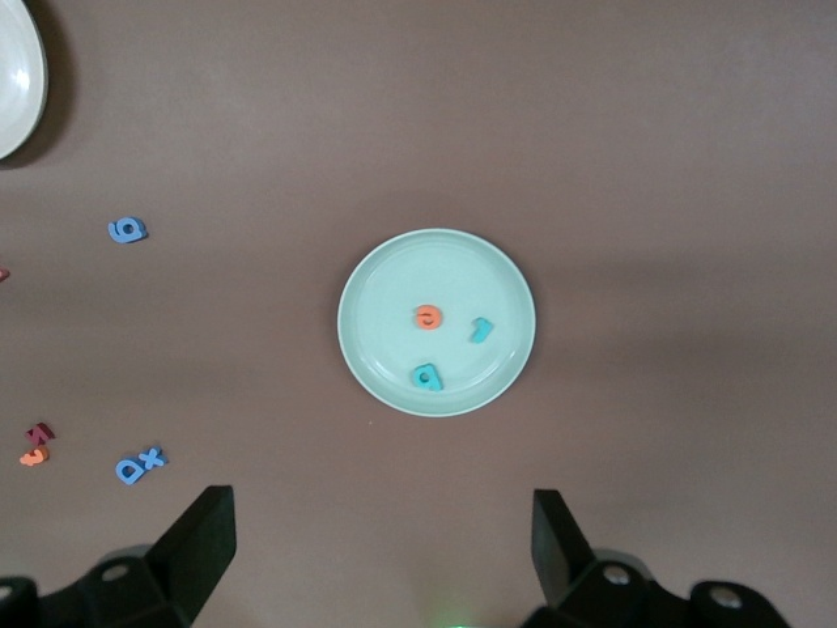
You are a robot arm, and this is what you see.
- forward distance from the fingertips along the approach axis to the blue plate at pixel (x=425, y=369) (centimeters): 37
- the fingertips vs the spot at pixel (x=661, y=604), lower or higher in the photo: higher
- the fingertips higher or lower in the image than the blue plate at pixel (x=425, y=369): lower
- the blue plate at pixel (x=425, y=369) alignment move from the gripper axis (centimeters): 2 to the right, 4 down
